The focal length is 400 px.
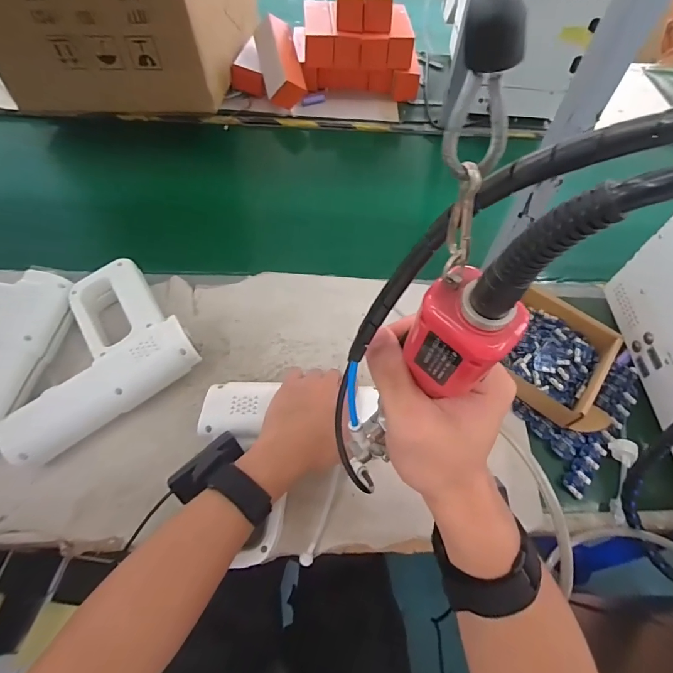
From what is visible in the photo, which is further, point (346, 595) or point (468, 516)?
point (346, 595)

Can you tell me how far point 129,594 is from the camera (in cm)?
34.1

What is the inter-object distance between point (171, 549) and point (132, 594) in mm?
35

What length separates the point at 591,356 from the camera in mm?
519

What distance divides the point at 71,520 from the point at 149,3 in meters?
0.761

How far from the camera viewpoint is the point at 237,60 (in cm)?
85.7

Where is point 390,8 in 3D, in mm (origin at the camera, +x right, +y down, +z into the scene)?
(111, -672, 748)

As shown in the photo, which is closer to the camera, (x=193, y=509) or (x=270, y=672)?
(x=193, y=509)

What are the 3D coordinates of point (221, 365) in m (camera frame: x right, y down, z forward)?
(-0.150, 0.034, 0.563)

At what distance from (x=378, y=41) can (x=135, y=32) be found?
0.461m

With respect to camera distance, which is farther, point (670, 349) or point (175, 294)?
point (175, 294)

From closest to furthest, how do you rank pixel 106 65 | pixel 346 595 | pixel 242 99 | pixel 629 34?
1. pixel 629 34
2. pixel 346 595
3. pixel 106 65
4. pixel 242 99

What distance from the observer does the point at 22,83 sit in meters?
0.807

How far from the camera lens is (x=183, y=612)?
14.02 inches

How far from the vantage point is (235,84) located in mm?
863

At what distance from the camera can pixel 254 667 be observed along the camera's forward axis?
505 millimetres

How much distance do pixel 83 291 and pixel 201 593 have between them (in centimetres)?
40.2

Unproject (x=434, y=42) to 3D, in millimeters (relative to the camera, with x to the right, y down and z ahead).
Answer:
(302, -907, 1126)

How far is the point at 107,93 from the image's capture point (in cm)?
81.5

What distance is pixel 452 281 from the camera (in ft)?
0.511

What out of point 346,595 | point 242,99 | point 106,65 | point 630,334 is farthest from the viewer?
point 242,99

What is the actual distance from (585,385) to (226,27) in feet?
3.141

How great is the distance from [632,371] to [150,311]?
65.1 cm
